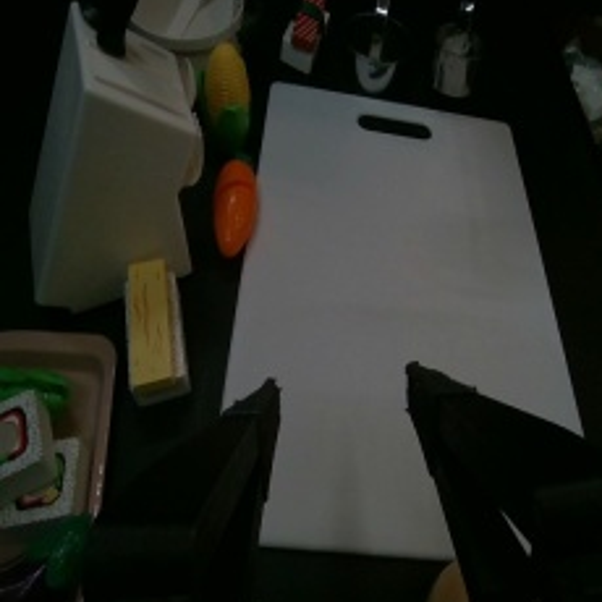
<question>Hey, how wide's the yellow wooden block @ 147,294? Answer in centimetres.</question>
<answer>approx. 2.8 centimetres</answer>
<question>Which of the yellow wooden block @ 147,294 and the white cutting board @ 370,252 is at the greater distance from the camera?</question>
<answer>the white cutting board</answer>
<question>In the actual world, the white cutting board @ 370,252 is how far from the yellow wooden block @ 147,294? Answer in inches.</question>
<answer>approx. 7.4 inches</answer>
